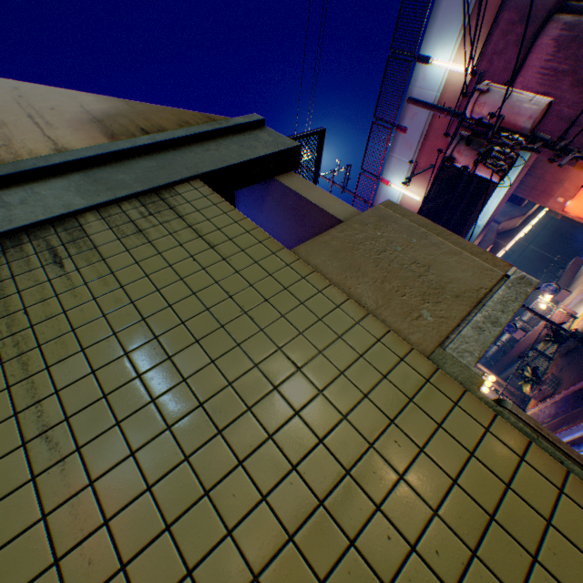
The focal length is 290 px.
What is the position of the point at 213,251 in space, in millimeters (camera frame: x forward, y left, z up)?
(1825, 488, 248)

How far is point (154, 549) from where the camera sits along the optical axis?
2.92 feet

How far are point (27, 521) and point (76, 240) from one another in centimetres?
146

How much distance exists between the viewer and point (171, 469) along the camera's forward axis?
1032mm

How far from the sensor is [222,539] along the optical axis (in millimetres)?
916

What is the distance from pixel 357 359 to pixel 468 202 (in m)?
17.9

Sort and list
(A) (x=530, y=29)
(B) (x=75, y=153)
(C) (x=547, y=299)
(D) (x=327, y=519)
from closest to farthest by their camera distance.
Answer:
(D) (x=327, y=519) < (B) (x=75, y=153) < (A) (x=530, y=29) < (C) (x=547, y=299)

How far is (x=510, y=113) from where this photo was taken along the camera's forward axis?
23.3 feet

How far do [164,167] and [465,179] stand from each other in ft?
55.2

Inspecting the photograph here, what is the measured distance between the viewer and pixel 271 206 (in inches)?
127

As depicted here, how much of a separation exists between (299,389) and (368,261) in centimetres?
103

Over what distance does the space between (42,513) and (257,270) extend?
1.31 m

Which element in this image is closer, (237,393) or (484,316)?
(237,393)

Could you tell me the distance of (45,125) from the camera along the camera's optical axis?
2949 mm

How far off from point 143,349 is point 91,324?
1.03ft

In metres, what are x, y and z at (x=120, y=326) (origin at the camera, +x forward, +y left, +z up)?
(1.41, 0.83, -0.17)

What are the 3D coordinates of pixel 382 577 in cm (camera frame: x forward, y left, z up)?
(88, -27, -87)

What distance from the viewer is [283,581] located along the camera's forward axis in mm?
862

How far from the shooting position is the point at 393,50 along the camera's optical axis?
11891 mm

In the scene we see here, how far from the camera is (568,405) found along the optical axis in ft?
36.2

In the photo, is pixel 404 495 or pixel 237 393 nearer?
pixel 404 495

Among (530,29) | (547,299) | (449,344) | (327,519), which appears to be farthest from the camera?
(547,299)
